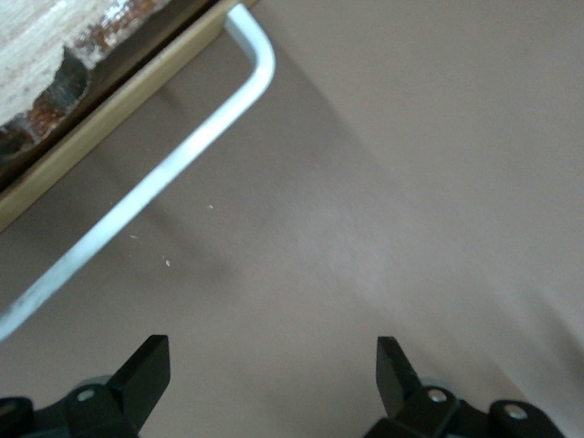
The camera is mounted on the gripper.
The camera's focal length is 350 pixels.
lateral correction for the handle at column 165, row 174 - Left
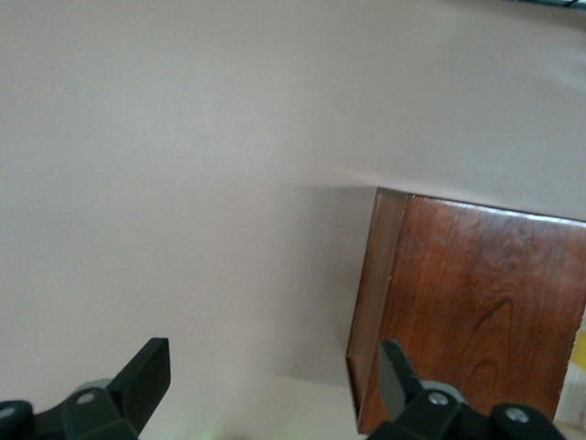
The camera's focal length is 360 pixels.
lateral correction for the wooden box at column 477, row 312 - Right
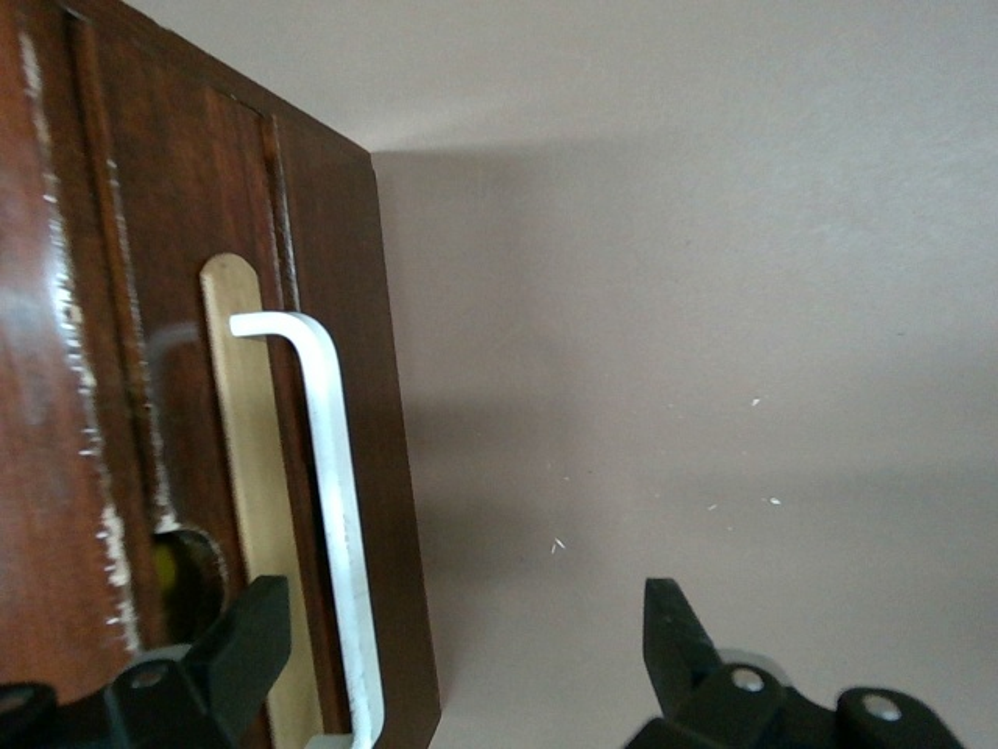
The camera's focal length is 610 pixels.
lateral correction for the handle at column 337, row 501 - Left
